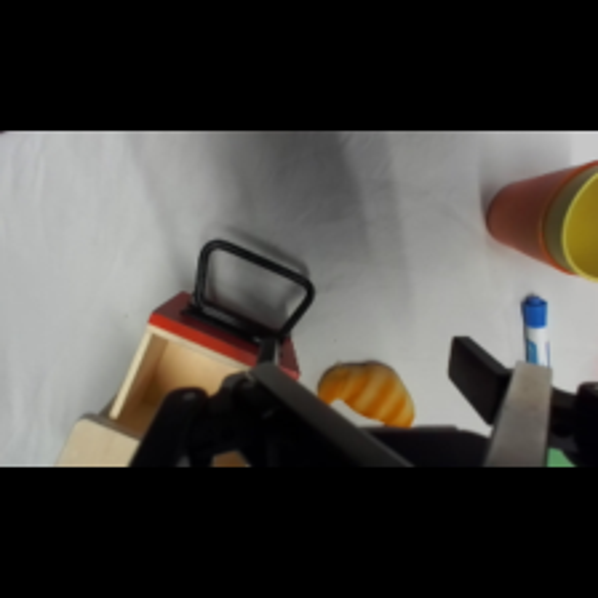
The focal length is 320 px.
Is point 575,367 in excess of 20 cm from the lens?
yes
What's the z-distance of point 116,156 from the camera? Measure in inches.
approx. 11.0 in
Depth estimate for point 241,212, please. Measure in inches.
approx. 11.7 in
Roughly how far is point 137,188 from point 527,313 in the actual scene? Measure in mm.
approx. 396 mm
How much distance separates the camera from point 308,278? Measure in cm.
approx. 31.8 cm
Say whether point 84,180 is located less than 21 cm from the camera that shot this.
no
